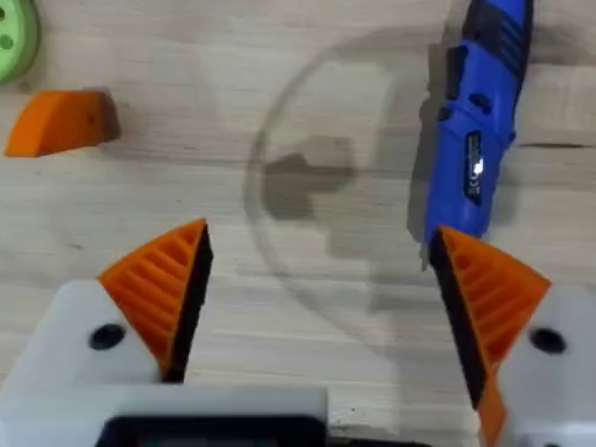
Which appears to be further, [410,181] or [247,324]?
[247,324]

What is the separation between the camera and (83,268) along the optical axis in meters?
0.392

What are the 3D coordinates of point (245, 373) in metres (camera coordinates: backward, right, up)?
(-0.408, -0.046, -0.133)

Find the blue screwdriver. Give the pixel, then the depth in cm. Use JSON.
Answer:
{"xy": [477, 124], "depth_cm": 29.6}

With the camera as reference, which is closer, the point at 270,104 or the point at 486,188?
the point at 486,188

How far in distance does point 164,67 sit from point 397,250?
228mm

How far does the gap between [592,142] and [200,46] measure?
30.1 cm

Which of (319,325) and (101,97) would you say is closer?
(101,97)

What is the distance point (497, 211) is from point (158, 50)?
286mm

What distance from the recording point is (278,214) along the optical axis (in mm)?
365

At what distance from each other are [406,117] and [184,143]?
0.562ft

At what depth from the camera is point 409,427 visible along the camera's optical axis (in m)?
0.411

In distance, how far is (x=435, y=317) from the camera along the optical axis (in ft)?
1.244

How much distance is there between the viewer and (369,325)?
1.266 feet

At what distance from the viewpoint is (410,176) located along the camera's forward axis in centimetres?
34.8

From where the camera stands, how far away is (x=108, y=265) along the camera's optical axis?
0.390 metres

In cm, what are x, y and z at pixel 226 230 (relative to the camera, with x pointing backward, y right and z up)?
(-37.2, -5.8, -0.5)

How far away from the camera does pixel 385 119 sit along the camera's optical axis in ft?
1.110
